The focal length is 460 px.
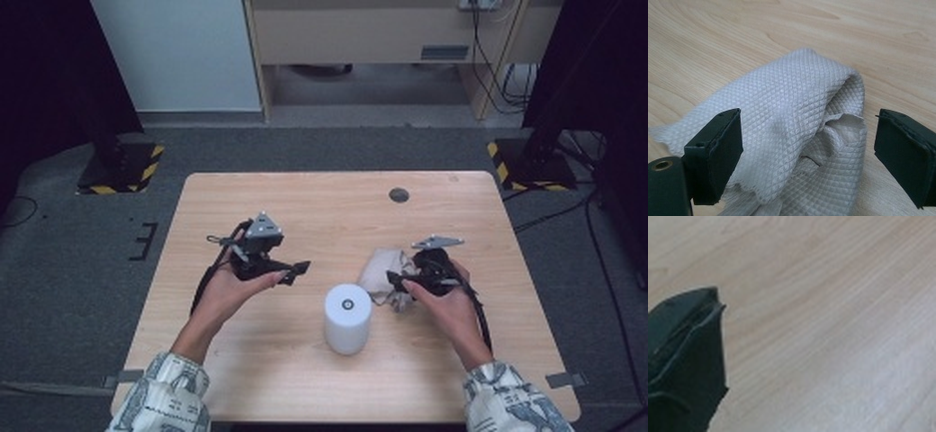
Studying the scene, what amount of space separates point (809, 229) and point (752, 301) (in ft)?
0.19

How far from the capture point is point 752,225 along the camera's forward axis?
0.890ft

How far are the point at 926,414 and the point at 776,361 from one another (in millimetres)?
75

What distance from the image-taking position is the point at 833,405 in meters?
0.21

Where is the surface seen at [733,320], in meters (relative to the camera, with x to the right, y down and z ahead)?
(-0.029, -0.002, 0.240)

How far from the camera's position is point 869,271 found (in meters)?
0.25

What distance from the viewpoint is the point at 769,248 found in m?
0.26

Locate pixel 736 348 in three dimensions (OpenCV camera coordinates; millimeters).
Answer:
(-26, 11, 232)

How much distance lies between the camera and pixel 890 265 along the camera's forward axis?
0.25m

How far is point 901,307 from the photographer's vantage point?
0.24m

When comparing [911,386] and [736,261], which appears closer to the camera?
[911,386]

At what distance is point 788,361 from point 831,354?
2.1 centimetres

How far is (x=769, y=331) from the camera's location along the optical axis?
235 millimetres

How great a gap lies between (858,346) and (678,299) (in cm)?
14.8

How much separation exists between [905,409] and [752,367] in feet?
0.24

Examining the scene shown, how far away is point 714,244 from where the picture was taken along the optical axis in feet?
0.87

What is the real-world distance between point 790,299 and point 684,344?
164 millimetres

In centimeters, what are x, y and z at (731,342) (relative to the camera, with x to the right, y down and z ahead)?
(-2.9, 0.8, 23.4)

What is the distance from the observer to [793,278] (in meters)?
0.25
